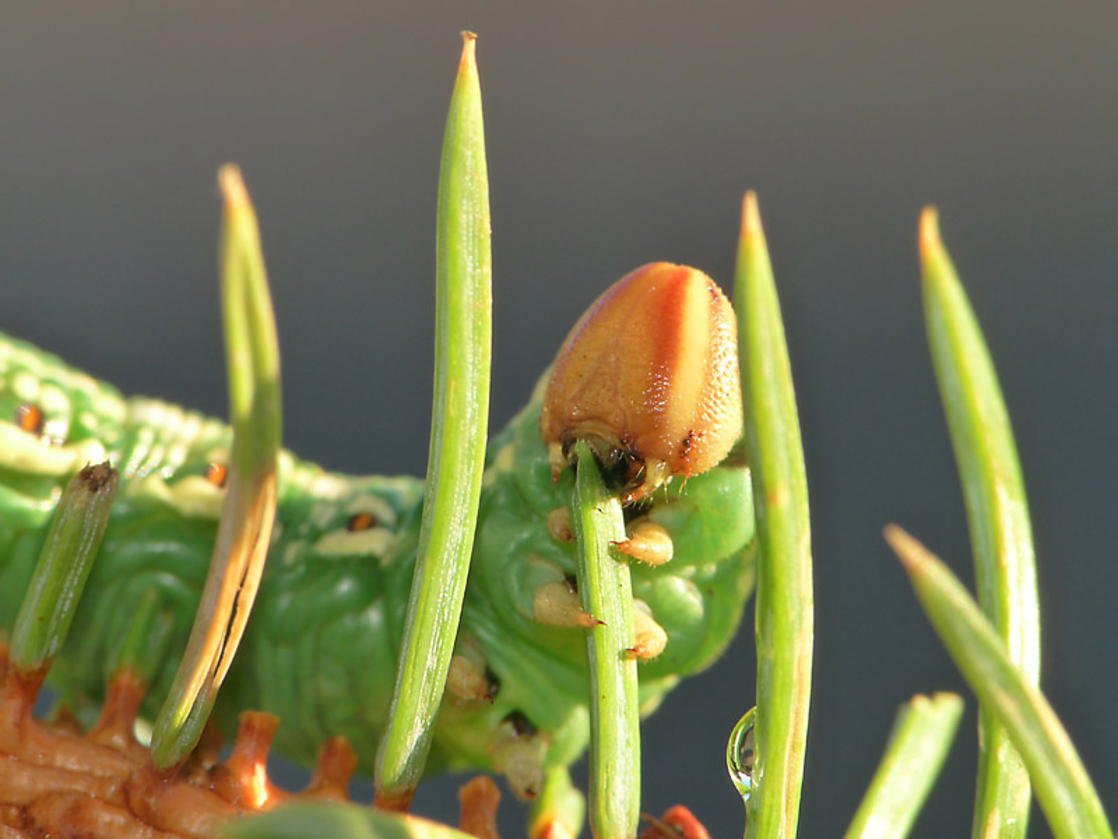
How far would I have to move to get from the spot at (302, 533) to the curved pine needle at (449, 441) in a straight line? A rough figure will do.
about 0.02 m
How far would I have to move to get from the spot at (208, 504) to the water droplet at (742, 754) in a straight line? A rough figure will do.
about 0.02 m
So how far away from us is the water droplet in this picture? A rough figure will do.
about 0.04 m
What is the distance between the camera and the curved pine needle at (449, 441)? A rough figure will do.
about 0.04 m
